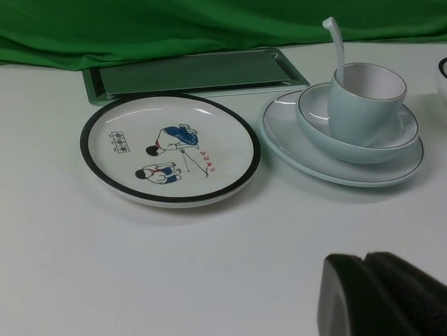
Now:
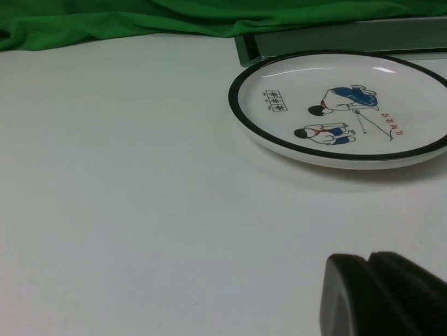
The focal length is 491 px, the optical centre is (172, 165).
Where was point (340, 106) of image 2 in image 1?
[170, 145]
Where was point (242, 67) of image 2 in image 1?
[90, 105]
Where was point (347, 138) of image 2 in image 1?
[175, 177]
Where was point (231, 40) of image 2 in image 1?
[79, 73]
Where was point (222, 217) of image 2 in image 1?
[80, 258]
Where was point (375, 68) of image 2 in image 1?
[196, 109]
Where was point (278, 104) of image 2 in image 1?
[122, 145]
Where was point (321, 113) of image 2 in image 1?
[155, 153]
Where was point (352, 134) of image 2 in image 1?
[179, 173]
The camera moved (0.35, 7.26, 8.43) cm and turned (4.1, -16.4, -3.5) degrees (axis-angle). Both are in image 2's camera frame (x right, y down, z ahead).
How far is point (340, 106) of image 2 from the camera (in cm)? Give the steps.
Same point in image 1: (170, 145)
Lens distortion: small
Without the rotation = (170, 145) rotated by (-4.1, 16.4, 3.5) degrees = (314, 185)
Parallax in y = 185 - 106 = 79 px
Pixels from centre = 185 - 165 = 20 px
Depth = (focal length * move down - pixels from centre * move ahead) / parallax = (491 * 7.26 - 20 * 8.43) / 79 = (3564.66 - 168.6) / 79 = 3396.06 / 79 = 43.0 cm
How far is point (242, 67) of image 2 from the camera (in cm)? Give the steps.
Same point in image 1: (90, 105)
Lens distortion: small
Without the rotation = (90, 105) rotated by (-4.1, 16.4, 3.5) degrees = (234, 140)
Parallax in y = 140 - 67 = 73 px
Pixels from centre = 140 - 165 = -25 px
Depth = (focal length * move down - pixels from centre * move ahead) / parallax = (491 * 7.26 - (-25) * 8.43) / 73 = (3564.66 - (-210.75)) / 73 = 3775.41 / 73 = 51.7 cm
